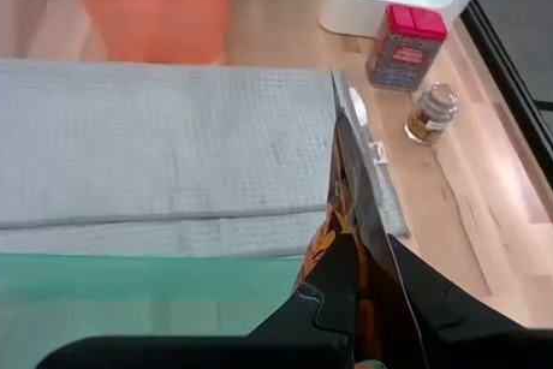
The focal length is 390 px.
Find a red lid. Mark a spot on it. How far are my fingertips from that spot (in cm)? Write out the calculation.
Where the fingertips would meet: pixel (371, 254), depth ~ 10.9 cm
Red lid: pixel (414, 22), depth ~ 41.4 cm
Forward = object depth - fingertip depth = 41.4 - 10.9 = 30.5 cm
Right of the fingertips ~ 7.5 cm
Down from the fingertips ~ -19.4 cm
Total distance = sqrt(forward**2 + right**2 + down**2) = sqrt(30.5**2 + 7.5**2 + (-19.4)**2) = 36.9 cm
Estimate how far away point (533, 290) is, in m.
0.36
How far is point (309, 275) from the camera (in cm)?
8.0
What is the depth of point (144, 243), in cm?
29.8
